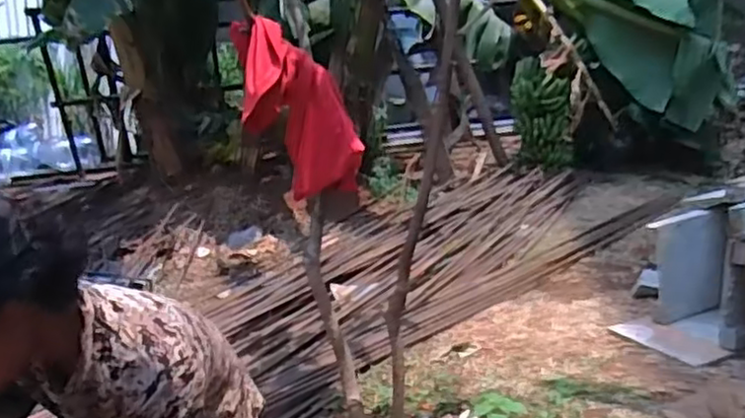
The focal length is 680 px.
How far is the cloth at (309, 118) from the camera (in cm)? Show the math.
Endpoints: (253, 16), (331, 188)
Real span ≈ 36.1 cm
Span in the image = √((331 − 253)² + (188 − 16)²) = 189 px
Distance from the camera = focal length × real span / span in the image = 680 × 36.1 / 189 = 129.9 cm
